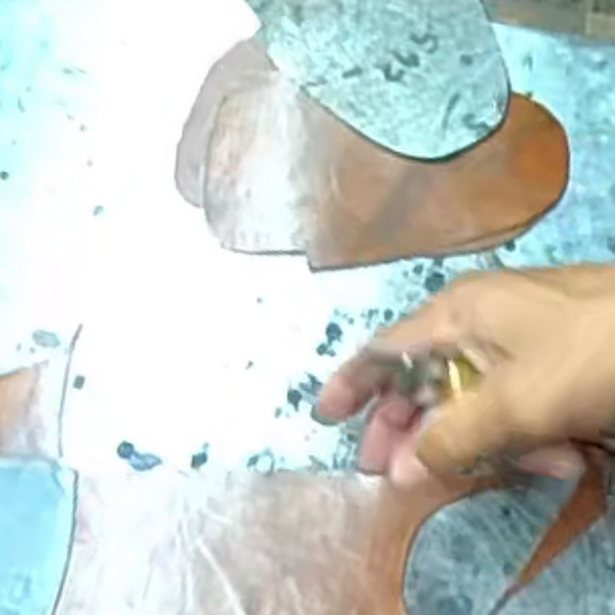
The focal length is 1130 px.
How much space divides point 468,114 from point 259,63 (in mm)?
103

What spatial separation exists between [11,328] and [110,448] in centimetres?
7.3

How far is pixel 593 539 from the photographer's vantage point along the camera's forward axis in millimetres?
437

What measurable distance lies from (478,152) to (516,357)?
0.516 feet

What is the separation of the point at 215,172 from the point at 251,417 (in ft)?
0.382

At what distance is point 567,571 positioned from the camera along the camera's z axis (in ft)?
1.423

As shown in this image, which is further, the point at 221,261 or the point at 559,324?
the point at 221,261

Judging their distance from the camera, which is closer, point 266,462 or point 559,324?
point 559,324

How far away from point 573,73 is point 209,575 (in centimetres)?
27.2

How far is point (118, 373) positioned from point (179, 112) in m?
0.128

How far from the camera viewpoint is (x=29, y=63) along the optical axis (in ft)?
1.821

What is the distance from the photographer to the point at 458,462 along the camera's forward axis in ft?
1.263

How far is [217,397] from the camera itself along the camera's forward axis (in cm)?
47.9

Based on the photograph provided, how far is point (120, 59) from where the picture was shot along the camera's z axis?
1.805 ft

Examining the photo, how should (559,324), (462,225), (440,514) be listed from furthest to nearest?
(462,225) → (440,514) → (559,324)

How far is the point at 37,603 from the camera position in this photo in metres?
0.449

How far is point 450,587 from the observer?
43.8 cm

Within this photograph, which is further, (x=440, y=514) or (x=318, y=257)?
(x=318, y=257)

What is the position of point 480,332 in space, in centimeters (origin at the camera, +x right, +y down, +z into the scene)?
(5.9, 0.9, 38.1)

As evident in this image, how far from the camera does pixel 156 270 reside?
1.662 ft

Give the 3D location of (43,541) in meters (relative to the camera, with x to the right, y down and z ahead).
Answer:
(-0.107, 0.095, 0.458)

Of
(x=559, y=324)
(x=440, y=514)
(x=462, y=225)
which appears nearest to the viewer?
(x=559, y=324)

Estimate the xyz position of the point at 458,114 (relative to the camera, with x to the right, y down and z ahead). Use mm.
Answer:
(68, -86, 509)
